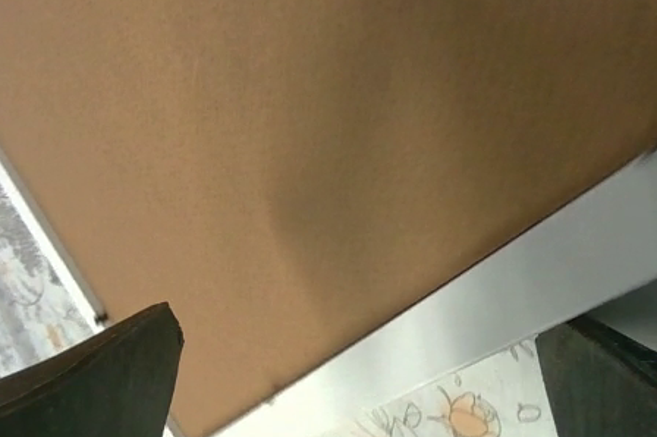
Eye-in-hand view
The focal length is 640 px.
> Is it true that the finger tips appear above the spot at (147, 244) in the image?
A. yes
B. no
B
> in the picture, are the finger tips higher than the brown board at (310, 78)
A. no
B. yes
A
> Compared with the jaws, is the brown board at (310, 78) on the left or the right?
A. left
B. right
A
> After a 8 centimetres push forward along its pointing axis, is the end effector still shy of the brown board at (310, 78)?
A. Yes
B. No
B
